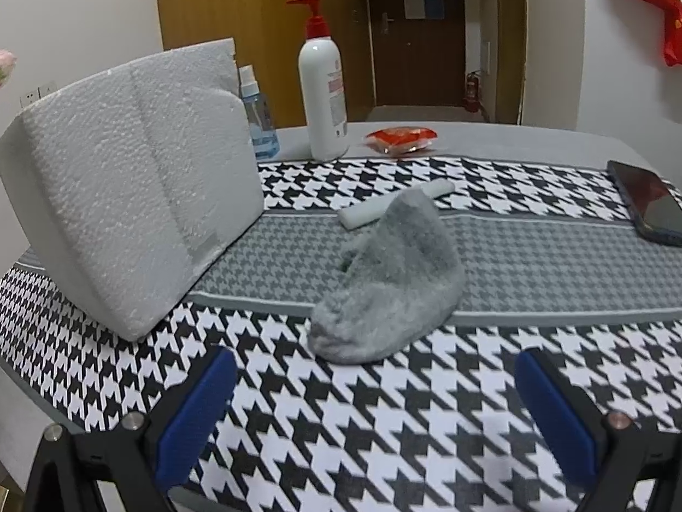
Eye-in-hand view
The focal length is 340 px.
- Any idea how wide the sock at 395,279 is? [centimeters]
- Around 10.0 cm across.
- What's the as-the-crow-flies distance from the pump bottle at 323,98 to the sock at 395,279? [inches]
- They're about 9.6 in apart.
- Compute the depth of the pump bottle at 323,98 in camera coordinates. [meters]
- The pump bottle at 323,98 sits about 0.341 m away.
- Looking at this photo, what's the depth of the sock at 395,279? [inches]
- That's 7.8 in.
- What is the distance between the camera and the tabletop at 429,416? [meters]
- About 0.139 m.
